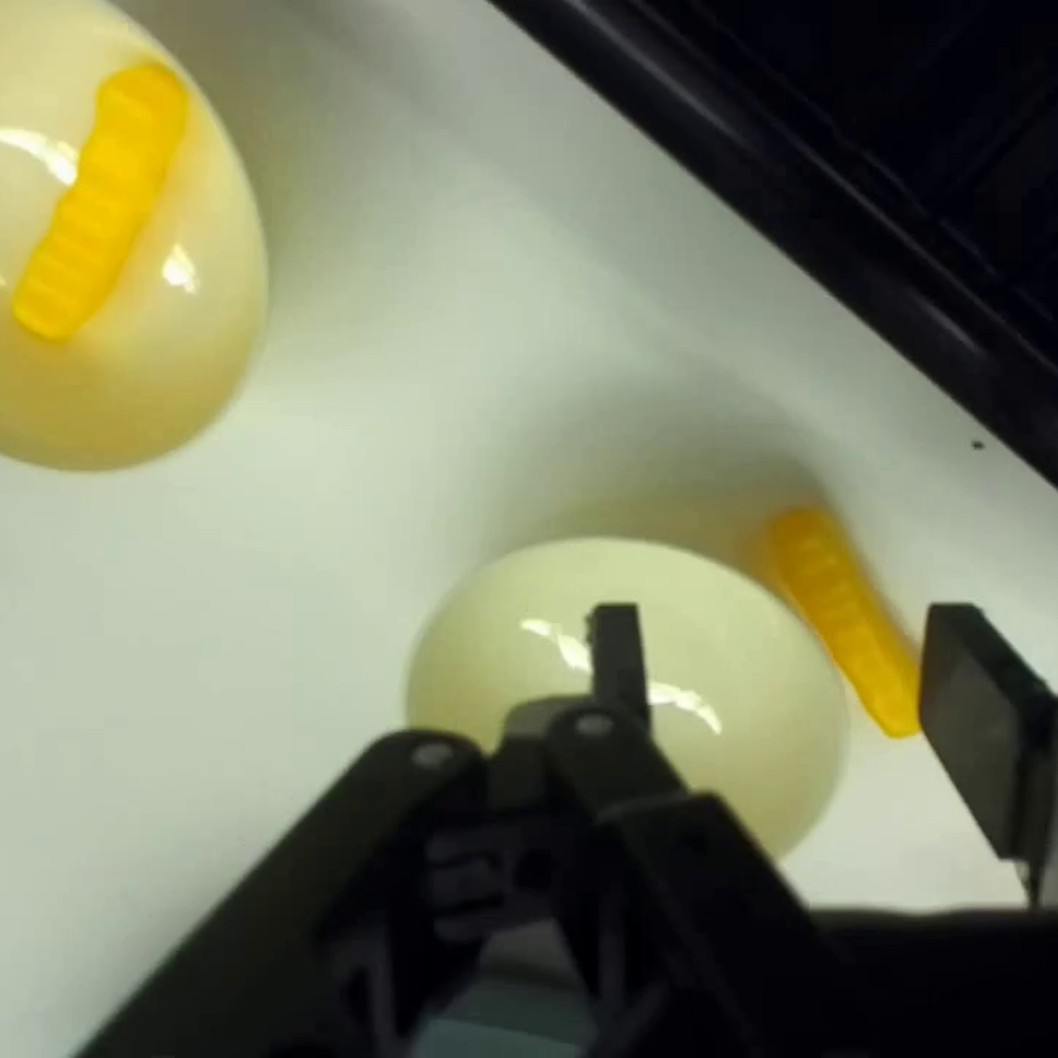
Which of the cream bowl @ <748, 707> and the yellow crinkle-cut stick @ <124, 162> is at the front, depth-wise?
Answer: yellow crinkle-cut stick
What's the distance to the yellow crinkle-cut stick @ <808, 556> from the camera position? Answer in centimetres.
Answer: 20.8
